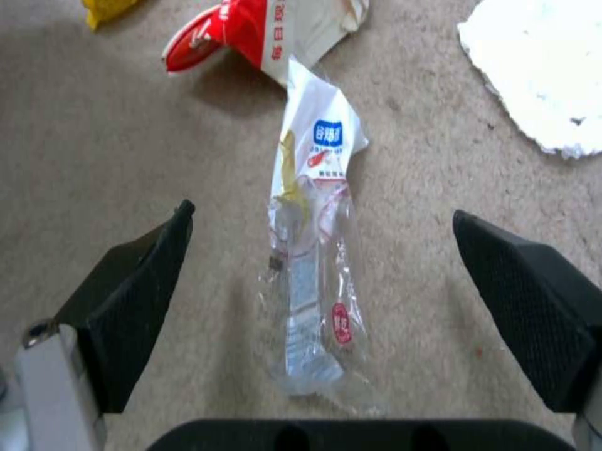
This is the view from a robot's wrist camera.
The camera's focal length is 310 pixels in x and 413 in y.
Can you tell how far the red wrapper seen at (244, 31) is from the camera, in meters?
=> 0.167 meters
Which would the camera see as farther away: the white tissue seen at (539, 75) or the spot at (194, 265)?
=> The white tissue seen at (539, 75)
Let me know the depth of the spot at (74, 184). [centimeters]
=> 18.1 centimeters
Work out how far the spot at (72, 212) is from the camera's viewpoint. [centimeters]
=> 17.3 centimeters
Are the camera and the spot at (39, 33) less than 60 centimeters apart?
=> Yes
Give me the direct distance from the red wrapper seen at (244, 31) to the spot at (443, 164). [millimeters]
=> 128 millimeters
